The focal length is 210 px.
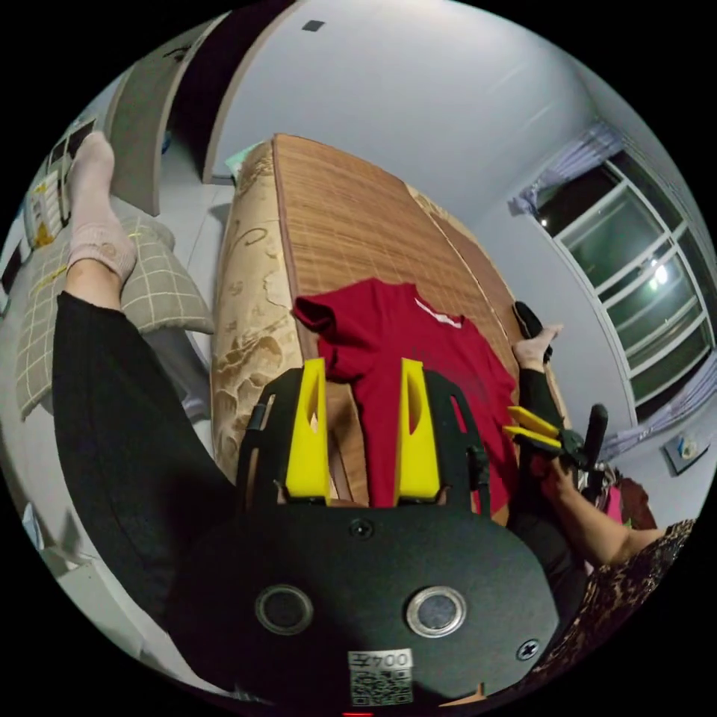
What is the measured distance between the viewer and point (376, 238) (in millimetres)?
489

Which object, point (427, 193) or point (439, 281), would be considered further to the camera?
point (427, 193)

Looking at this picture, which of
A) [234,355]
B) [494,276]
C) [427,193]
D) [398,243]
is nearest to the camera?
[234,355]

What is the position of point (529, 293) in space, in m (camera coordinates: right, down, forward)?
(1.859, -0.796, 1.808)

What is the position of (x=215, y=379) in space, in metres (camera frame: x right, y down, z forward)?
(-0.205, 0.020, 0.254)

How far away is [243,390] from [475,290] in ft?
2.851

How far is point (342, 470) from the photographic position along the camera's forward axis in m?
0.218

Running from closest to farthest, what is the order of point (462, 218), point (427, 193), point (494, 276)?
point (494, 276) → point (427, 193) → point (462, 218)

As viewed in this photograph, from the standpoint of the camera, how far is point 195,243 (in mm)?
843

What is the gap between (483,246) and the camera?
84.00 inches

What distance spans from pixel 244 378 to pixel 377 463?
191 millimetres

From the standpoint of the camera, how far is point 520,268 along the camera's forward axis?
184.4 centimetres

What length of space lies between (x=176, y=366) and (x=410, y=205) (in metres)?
1.156

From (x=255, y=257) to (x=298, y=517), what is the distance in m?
0.360

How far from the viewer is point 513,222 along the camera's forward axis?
1.776 m

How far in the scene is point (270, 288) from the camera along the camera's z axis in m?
0.272

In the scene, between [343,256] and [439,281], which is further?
[439,281]

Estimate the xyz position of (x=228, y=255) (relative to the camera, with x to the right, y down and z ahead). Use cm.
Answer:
(-25.4, -21.1, 32.5)

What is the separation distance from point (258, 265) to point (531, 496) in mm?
750

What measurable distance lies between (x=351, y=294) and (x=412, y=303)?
15.4cm

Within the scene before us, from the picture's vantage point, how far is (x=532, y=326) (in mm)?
965

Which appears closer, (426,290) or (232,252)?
(232,252)

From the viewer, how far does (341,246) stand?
393 millimetres
